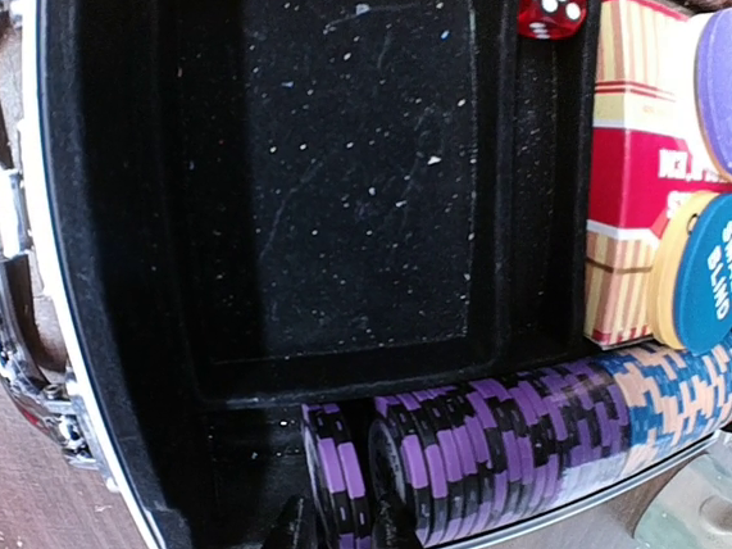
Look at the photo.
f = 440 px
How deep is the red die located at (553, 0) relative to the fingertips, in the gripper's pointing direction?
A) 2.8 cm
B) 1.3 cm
A
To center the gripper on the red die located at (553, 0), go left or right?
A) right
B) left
A
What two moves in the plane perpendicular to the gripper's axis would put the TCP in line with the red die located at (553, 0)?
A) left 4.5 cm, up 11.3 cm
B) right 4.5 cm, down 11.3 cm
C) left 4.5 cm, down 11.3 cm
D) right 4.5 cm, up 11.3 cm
D
